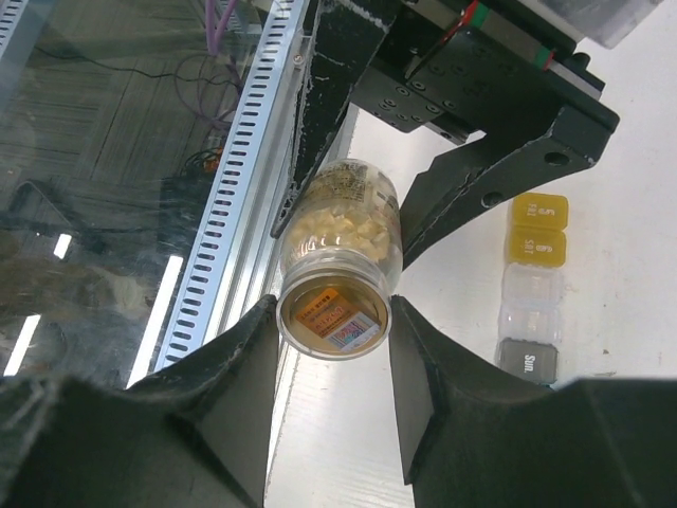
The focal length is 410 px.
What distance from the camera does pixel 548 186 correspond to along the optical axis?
348 millimetres

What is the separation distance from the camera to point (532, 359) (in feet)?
0.963

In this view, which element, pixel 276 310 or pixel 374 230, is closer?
pixel 276 310

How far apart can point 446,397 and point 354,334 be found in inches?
2.81

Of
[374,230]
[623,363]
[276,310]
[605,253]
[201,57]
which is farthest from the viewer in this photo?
[201,57]

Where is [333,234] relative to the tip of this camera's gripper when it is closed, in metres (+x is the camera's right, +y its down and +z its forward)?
(-0.001, -0.026, 0.002)

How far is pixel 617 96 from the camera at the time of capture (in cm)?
35.7

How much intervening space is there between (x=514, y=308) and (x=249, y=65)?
359 mm

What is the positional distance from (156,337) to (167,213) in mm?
121

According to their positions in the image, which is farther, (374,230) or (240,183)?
(240,183)

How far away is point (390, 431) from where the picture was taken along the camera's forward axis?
31.7cm

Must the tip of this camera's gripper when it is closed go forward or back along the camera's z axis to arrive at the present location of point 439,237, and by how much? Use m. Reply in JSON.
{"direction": "forward", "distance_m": 0.034}

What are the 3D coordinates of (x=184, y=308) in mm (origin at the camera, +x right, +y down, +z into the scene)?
(-142, 47, 375)

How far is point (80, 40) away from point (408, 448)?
60.3 centimetres

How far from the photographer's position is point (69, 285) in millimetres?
402

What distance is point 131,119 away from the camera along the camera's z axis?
17.70 inches

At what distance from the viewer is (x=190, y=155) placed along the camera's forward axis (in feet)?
1.380

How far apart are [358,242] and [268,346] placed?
51 mm

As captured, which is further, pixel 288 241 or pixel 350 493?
pixel 350 493

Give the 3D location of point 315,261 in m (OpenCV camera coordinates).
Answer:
(-0.008, 0.002, 0.136)

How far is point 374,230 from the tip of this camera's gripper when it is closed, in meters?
0.033

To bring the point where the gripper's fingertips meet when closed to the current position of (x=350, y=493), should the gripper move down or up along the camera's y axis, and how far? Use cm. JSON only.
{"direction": "down", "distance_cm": 16.2}

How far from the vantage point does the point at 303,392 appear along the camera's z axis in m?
0.336

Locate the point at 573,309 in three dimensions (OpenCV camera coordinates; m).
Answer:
(0.182, 0.041, 0.319)

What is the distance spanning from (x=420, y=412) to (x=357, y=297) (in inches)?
1.86

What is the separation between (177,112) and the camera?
440 millimetres

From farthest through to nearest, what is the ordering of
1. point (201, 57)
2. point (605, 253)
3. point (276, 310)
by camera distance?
point (201, 57) > point (605, 253) > point (276, 310)
